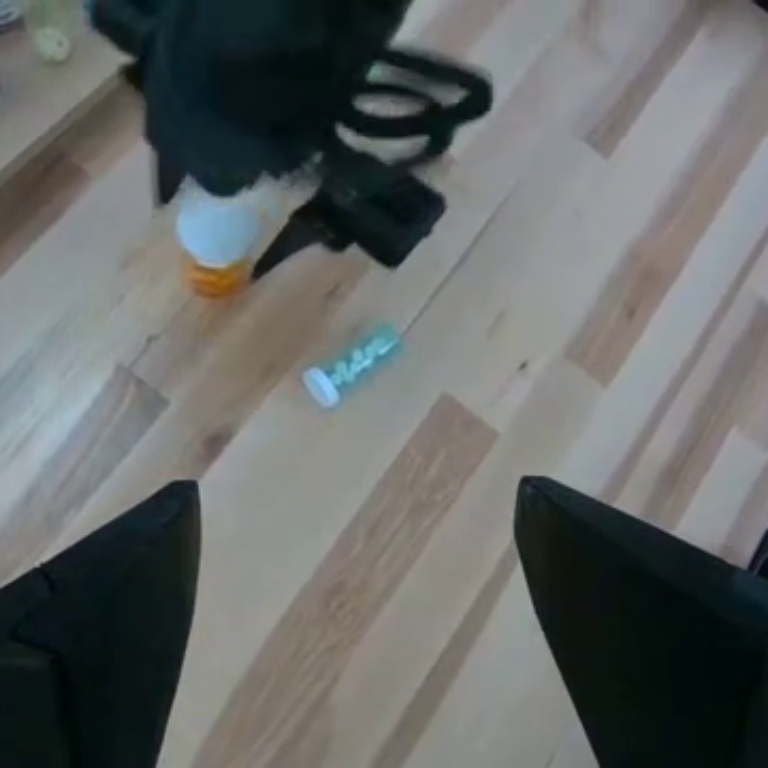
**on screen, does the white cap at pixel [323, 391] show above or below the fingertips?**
The white cap at pixel [323, 391] appears above the fingertips in the image.

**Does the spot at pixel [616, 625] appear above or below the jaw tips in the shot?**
In the shot, the spot at pixel [616, 625] is below the jaw tips.

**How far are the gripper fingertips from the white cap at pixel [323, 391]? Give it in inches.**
Around 12 in to the white cap at pixel [323, 391].

